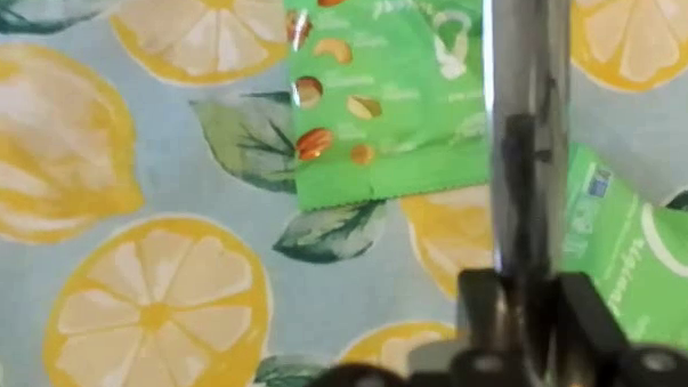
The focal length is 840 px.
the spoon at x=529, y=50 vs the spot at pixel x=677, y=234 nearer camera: spoon at x=529, y=50
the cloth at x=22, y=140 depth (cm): 30.2
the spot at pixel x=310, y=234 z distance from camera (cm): 29.9
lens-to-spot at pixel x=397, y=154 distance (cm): 29.7
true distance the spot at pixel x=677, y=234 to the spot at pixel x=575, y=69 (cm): 7.1
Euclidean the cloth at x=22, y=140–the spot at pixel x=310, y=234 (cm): 10.7
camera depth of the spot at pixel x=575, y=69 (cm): 30.7
